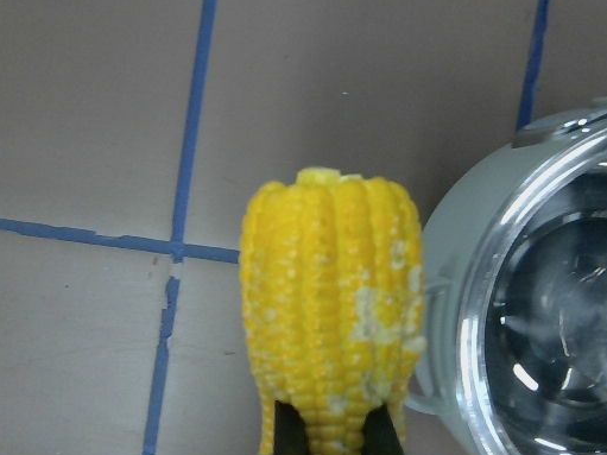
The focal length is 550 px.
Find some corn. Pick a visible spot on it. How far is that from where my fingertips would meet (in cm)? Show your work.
Where the fingertips would meet: pixel (328, 433), depth: about 16.0 cm
Corn: pixel (332, 269), depth: about 14.0 cm
Forward = object depth - fingertip depth = 14.0 - 16.0 = -2.0 cm
Right of the fingertips: about -0.1 cm
Down from the fingertips: about -4.9 cm
Straight-line distance = sqrt(forward^2 + right^2 + down^2) = sqrt((-2.0)^2 + (-0.1)^2 + (-4.9)^2) = 5.3 cm
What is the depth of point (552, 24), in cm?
39.4
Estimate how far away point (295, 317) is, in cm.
14.2
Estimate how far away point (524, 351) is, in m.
0.364
